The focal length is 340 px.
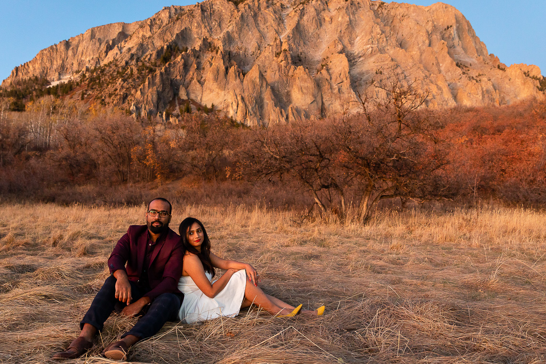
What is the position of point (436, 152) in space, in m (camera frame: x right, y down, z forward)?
(6.41, -1.15, 13.32)

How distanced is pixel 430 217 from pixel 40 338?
1095 cm

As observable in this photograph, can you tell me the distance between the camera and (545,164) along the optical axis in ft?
47.0

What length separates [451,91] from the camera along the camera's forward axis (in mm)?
69382

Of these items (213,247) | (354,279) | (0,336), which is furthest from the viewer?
(213,247)

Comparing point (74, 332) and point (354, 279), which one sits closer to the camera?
point (74, 332)

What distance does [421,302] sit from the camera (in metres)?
3.54

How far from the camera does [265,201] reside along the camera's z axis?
16.9m

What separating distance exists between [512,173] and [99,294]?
64.5 ft

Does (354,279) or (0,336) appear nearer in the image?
(0,336)

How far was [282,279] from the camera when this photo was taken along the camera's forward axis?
4704mm

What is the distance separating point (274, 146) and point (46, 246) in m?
6.43

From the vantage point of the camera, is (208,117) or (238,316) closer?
(238,316)

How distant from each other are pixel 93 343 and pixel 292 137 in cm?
874

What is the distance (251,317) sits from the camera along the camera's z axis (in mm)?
3164

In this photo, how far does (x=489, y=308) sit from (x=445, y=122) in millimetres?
30787

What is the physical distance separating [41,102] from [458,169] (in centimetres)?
7042

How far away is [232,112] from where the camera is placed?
225 feet

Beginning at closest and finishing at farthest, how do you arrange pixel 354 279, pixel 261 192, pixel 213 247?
pixel 354 279
pixel 213 247
pixel 261 192

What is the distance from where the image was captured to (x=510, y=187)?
14.9 metres

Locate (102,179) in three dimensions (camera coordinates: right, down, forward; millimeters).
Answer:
(-14562, -232, 28749)

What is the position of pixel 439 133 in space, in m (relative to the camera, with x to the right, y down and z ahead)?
(14.12, -4.12, 28.83)

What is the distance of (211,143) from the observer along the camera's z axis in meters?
27.8
